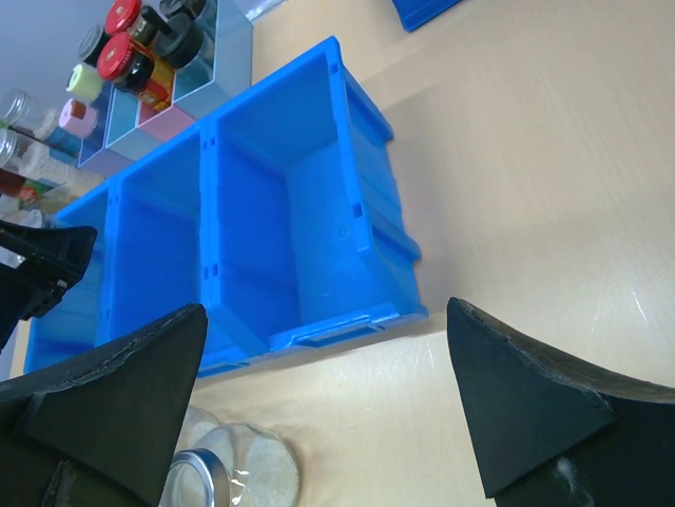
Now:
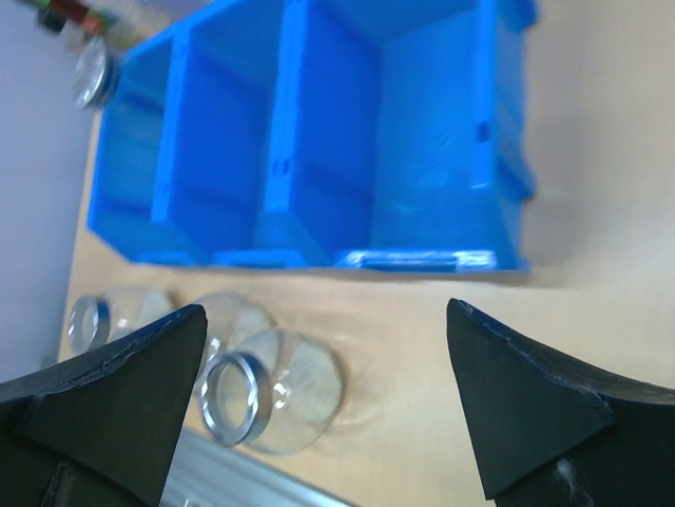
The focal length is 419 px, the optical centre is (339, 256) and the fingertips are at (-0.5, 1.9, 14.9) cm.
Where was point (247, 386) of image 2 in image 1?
[204, 483]
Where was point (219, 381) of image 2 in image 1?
[175, 486]
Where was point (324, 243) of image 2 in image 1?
[258, 330]
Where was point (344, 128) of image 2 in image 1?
[262, 235]
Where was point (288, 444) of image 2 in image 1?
out of view
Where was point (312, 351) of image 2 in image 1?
[265, 442]
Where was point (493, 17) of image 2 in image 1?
[348, 127]
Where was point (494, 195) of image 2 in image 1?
[378, 256]
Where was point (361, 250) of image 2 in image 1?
[292, 330]
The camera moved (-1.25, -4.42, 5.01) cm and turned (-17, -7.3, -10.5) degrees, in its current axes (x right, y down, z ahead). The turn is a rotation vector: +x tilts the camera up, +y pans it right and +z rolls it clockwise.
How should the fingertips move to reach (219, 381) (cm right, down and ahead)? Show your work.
Match in image 1: (175, 486)
Lens distortion: small
Without the rotation = (175, 486) rotated by (17, 7.3, 10.5) degrees = (223, 314)
Shift in y = 314 - 381 = -67 px
Pixels from centre = 314 - 256 = 58 px
Depth = (focal length * move down - pixels from centre * move ahead) / shift = (419 * (-4.42) - 58 * 5.01) / (-67) = (-1851.98 - 290.58) / (-67) = -2142.56 / (-67) = 32.0 cm
Right of the camera = (x - centre x) * depth / focal length = (219 - 339) * 32.0 / 419 = -9.2 cm
Down from the camera = (y - centre y) * depth / focal length = (381 - 256) * 32.0 / 419 = 9.5 cm
Offset = (right, down, depth) - fingertips = (-9.2, 9.5, 32.0) - (-0.5, 1.9, 14.9) = (-8.7, 7.6, 17.1) cm
Would closing now pinch that exact spot? no
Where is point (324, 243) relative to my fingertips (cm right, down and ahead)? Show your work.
Match in image 1: (258, 330)
Lens distortion: small
Without the rotation = (258, 330) rotated by (17, 7.3, 10.5) degrees = (312, 194)
Shift in y = 194 - 243 = -49 px
Pixels from centre = 194 - 256 = -62 px
Depth = (focal length * move down - pixels from centre * move ahead) / shift = (419 * (-4.42) - (-62) * 5.01) / (-49) = (-1851.98 - (-310.62)) / (-49) = -1541.36 / (-49) = 31.5 cm
Right of the camera = (x - centre x) * depth / focal length = (324 - 339) * 31.5 / 419 = -1.1 cm
Down from the camera = (y - centre y) * depth / focal length = (243 - 256) * 31.5 / 419 = -1.0 cm
Offset = (right, down, depth) - fingertips = (-1.1, -1.0, 31.5) - (-0.5, 1.9, 14.9) = (-0.6, -2.9, 16.6) cm
Would closing now pinch that exact spot? no
